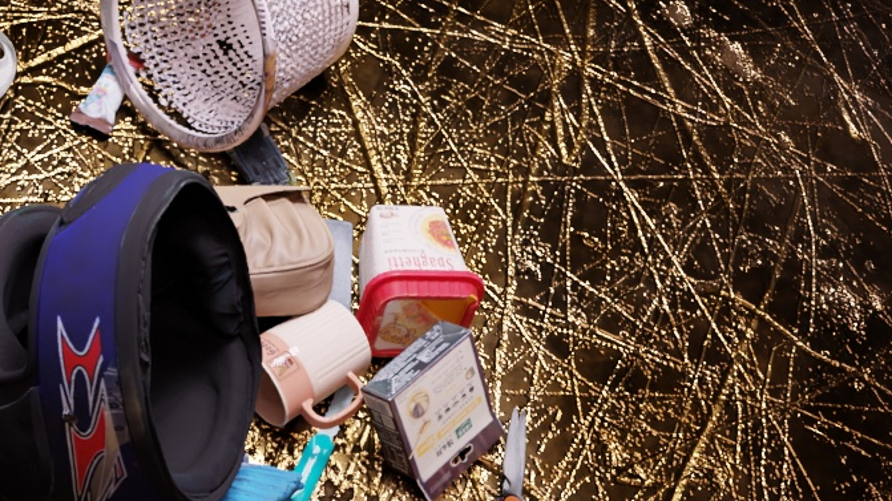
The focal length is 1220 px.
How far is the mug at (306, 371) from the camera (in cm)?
113.5
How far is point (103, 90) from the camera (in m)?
1.240
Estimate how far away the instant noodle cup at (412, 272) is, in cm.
119.0
